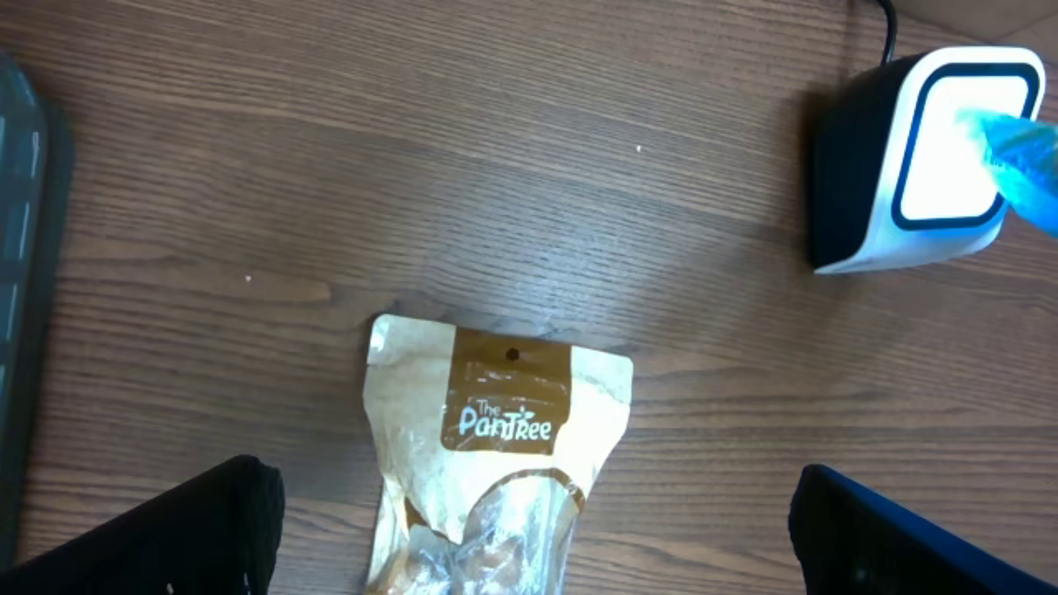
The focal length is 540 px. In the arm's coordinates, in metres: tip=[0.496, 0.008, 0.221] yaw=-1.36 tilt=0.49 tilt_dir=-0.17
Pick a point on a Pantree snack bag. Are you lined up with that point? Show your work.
Pantree snack bag: at (498, 410)
Going straight down, the gripper lands at: (457, 358)
Offset right in the image ≈ 0.021 m
Offset up in the image ≈ -0.027 m
Image right, in the arm's axes = (cos(yaw), sin(yaw)) = (cos(-1.36), sin(-1.36)) = (0.209, -0.978)
Image up, in the arm's axes = (-sin(yaw), cos(yaw)) = (0.978, 0.209)
Move = offset right × image right + offset up × image up = 0.021 × (0.209, -0.978) + (-0.027) × (0.978, 0.209) = (-0.022, -0.026) m
New position = tip + move = (0.496, 0.008) + (-0.022, -0.026) = (0.474, -0.018) m
Length of the move = √((-0.022)² + (-0.026)²) = 0.034 m
Lined up (within 0.02 m)? 0.034 ≥ 0.02, so no
